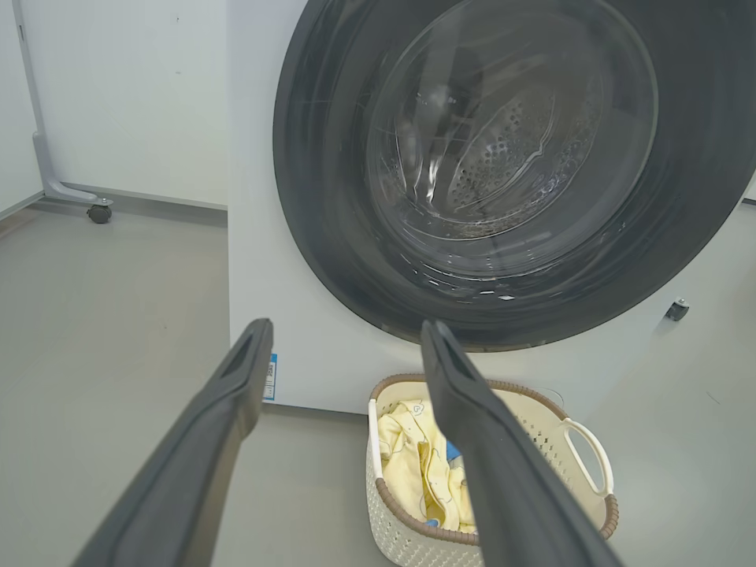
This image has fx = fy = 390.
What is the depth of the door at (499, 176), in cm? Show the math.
Physical span ≈ 47.4 cm
Endpoints: (276, 176), (752, 176)
Span in the image = 752 - 276 = 476 px
Depth = focal length · physical span / span in the image = 390 · 47.4 / 476 = 38.8 cm
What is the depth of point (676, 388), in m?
0.85
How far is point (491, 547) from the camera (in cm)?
6.3
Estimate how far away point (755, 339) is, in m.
1.09
